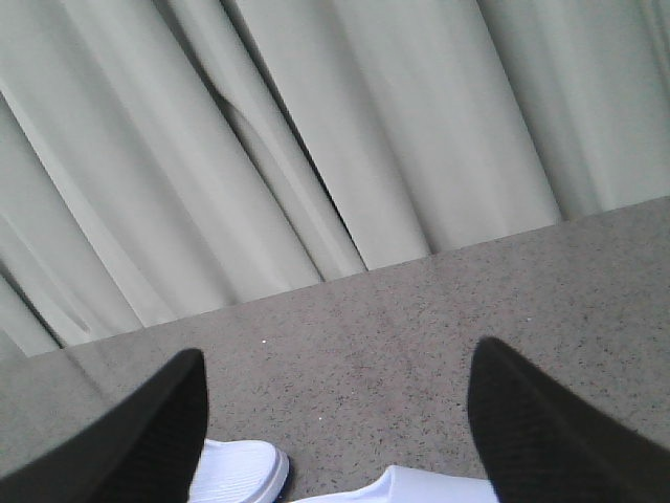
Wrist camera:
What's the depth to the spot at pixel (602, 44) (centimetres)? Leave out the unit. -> 53.8
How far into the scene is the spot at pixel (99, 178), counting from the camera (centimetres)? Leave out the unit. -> 79.4
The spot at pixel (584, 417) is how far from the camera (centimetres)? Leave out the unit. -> 8.0
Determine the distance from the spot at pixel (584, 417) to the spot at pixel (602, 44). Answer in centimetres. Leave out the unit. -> 56.4
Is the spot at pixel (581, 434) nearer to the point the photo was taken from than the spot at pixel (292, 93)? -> yep
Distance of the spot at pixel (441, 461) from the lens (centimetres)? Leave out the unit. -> 40.7
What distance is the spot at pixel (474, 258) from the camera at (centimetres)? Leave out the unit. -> 65.2
